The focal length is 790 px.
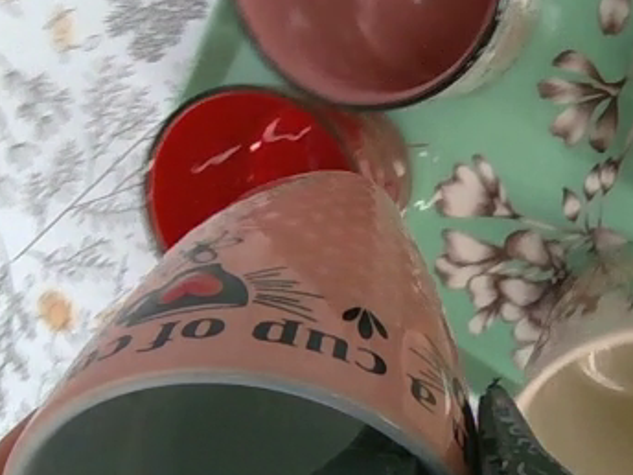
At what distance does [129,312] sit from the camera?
0.395 feet

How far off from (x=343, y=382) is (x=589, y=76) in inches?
10.61

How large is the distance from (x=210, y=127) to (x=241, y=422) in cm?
17.9

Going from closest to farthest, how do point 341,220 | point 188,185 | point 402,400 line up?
point 402,400, point 341,220, point 188,185

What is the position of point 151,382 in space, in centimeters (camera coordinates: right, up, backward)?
(-2.0, -1.8, -10.3)

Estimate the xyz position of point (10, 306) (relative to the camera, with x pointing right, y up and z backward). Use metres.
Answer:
(-0.163, -0.039, -0.465)

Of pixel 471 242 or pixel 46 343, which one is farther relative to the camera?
pixel 46 343

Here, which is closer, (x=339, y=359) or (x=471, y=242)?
(x=339, y=359)

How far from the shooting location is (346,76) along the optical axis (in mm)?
278

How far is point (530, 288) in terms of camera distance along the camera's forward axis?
0.358 meters

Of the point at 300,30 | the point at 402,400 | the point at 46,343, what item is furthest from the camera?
the point at 46,343

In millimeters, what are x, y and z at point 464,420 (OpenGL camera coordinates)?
(22, -27, -115)

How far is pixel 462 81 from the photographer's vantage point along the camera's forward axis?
249mm

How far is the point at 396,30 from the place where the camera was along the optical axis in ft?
1.152

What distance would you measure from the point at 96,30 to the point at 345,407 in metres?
0.348

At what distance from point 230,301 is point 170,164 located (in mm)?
213

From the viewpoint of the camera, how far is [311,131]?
0.374 m

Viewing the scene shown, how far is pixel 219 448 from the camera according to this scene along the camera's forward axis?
16.0 cm

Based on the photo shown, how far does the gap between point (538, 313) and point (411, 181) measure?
0.086 metres

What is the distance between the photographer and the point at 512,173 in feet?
1.149

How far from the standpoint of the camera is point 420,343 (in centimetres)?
11.9

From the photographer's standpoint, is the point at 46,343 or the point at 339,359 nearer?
the point at 339,359

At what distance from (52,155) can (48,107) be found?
0.93 inches
